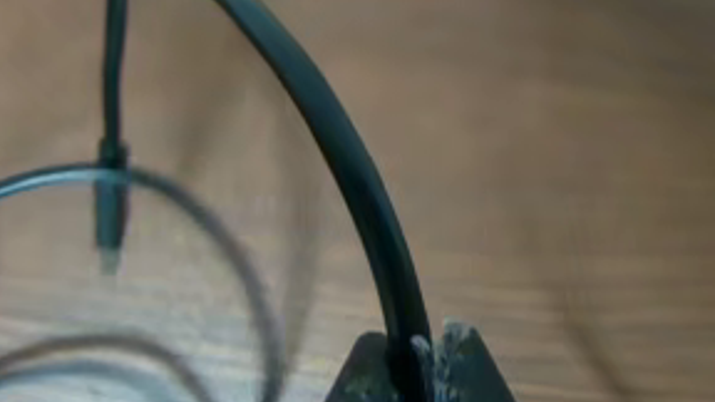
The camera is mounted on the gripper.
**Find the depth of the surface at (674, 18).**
Approximately 27.7 centimetres

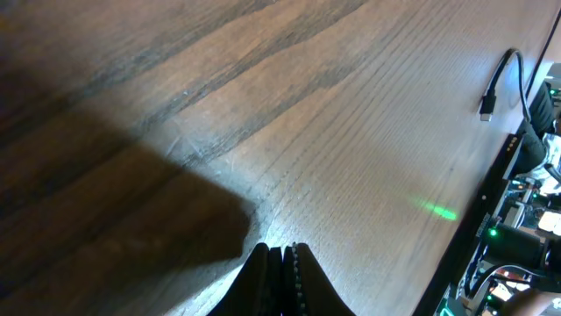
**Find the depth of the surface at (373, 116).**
Approximately 13.1 centimetres

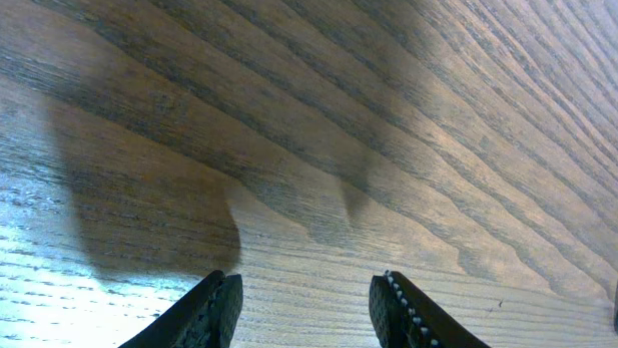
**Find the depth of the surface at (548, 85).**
Approximately 14.1 centimetres

